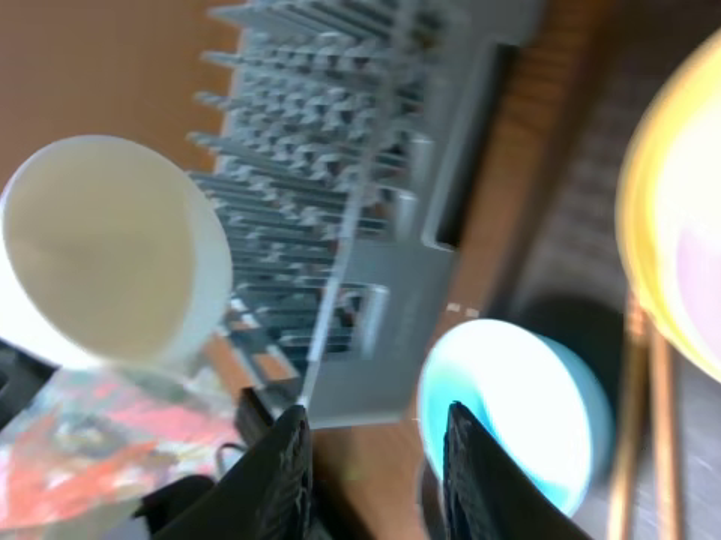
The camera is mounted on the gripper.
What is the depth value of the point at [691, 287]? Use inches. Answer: 8.2
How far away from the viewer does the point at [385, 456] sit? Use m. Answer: 0.436
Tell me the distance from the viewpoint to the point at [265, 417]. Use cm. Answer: 61.6
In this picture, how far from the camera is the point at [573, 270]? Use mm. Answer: 293
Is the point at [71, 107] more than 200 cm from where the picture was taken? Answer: No
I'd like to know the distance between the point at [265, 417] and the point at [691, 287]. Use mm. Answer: 517
